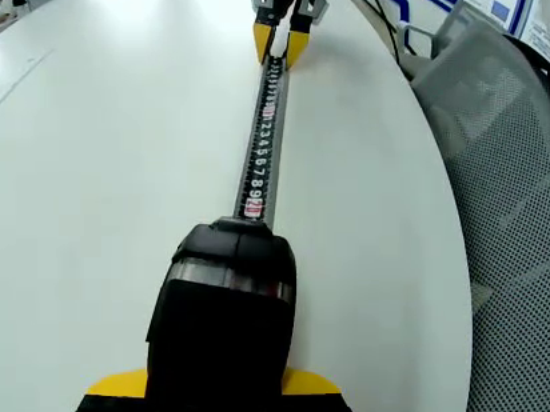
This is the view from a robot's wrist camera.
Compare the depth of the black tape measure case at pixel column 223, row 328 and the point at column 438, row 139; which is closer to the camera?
the black tape measure case at pixel column 223, row 328

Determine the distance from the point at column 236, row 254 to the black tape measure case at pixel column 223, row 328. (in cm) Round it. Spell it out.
two centimetres

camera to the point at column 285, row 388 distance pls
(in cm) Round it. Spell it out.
eight centimetres

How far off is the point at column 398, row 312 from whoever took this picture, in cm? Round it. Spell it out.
seventeen centimetres

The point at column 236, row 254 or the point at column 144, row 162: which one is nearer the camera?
the point at column 236, row 254

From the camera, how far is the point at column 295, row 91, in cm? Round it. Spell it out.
twenty-eight centimetres

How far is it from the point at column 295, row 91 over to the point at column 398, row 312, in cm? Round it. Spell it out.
twenty-three centimetres

